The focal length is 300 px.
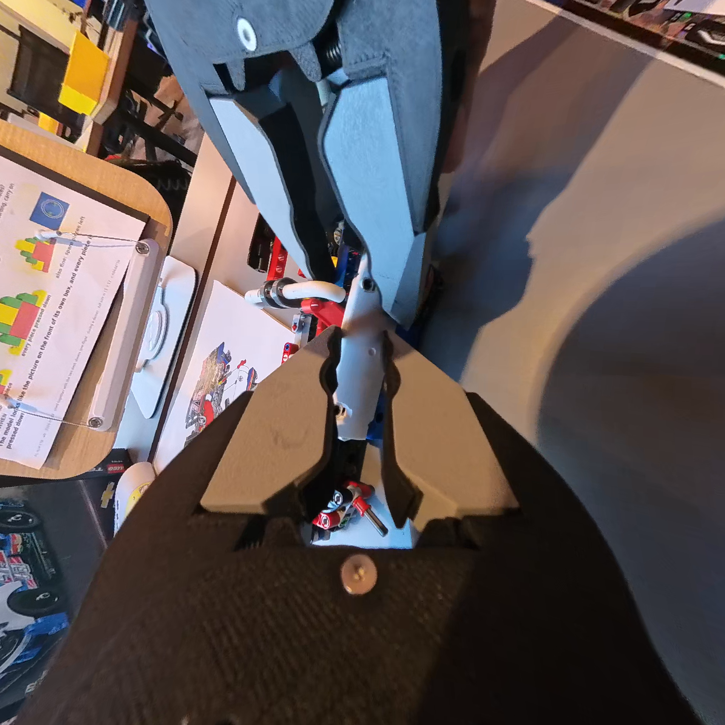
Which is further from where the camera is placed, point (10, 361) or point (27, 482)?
point (27, 482)

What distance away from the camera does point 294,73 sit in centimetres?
10.4

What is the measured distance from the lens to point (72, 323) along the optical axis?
0.315 m

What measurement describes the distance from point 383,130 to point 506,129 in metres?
0.131

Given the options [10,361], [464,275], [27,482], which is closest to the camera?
[464,275]

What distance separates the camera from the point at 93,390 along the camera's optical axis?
0.331 metres

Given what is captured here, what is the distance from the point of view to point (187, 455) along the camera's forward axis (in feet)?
0.245

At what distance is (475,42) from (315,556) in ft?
0.437

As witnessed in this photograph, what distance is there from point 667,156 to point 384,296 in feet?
0.406

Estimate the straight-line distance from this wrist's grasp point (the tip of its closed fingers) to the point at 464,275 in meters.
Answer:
0.067

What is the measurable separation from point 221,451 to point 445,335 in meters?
0.128

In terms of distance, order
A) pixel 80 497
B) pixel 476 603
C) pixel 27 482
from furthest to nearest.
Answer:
pixel 80 497, pixel 27 482, pixel 476 603

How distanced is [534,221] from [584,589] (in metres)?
0.151

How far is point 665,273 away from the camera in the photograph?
11.5 cm

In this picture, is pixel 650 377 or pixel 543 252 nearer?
pixel 650 377

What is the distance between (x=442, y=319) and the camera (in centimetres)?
17.1

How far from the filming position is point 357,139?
8.3 centimetres

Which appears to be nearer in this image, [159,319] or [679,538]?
[679,538]

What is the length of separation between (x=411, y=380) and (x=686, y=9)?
0.190m

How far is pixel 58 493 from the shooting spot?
38.5 cm

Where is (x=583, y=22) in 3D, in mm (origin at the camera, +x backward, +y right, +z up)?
(-147, 107, 164)

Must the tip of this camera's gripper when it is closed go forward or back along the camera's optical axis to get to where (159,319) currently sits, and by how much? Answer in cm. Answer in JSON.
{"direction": "forward", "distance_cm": 29.5}

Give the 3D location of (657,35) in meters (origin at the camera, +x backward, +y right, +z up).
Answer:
(-0.128, 0.124, 0.138)

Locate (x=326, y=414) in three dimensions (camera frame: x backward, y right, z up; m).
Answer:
(-0.086, -0.010, -0.015)

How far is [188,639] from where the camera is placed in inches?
1.70

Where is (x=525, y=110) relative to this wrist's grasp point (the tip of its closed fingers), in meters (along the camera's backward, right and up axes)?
(-0.007, 0.086, 0.117)

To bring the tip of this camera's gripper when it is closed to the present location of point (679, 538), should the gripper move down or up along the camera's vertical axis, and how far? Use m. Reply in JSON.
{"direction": "down", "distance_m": 0.074}
